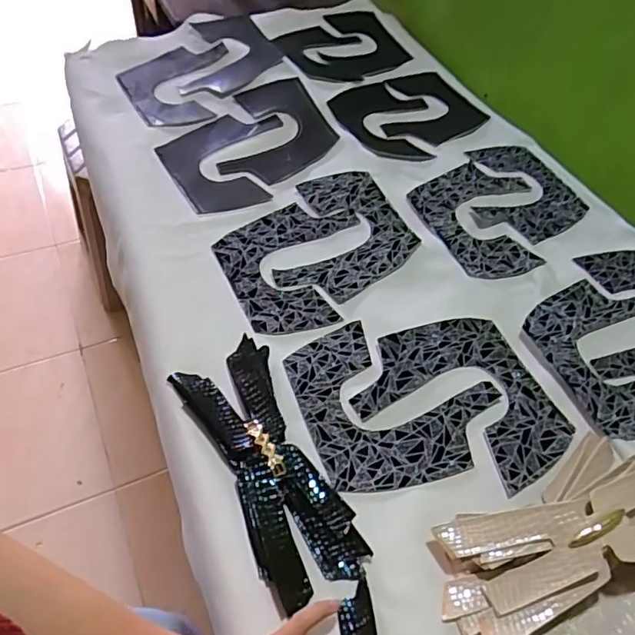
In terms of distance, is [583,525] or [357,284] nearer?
[583,525]

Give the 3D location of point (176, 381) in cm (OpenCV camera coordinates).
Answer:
(-13.9, 6.3, 52.9)

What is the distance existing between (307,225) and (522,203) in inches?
11.36

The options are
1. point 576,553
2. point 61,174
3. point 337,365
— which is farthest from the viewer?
point 61,174

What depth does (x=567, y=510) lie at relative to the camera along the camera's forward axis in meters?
0.435

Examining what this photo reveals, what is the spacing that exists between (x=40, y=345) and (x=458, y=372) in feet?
3.915

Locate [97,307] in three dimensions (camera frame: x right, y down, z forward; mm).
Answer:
(-596, -28, 1456)

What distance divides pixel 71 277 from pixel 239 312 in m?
1.068

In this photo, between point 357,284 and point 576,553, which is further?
point 357,284

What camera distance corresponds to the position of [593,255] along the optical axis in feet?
2.172

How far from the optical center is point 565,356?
56.6cm

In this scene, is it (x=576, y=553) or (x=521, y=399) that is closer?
(x=576, y=553)

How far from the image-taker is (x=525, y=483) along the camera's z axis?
0.486m

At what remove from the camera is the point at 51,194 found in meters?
2.300

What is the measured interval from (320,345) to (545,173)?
43.8cm

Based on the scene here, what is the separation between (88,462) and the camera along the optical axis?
1220mm

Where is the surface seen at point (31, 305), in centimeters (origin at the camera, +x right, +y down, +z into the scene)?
(-76.5, -3.2, 143.7)

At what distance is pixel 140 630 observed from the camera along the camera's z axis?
0.337 metres

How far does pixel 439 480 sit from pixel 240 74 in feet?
2.185

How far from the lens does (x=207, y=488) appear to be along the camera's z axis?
19.09 inches

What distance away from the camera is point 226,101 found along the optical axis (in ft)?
2.667

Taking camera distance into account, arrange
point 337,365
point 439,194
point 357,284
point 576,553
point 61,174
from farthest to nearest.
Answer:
1. point 61,174
2. point 439,194
3. point 357,284
4. point 337,365
5. point 576,553

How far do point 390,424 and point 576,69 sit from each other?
23.16 inches
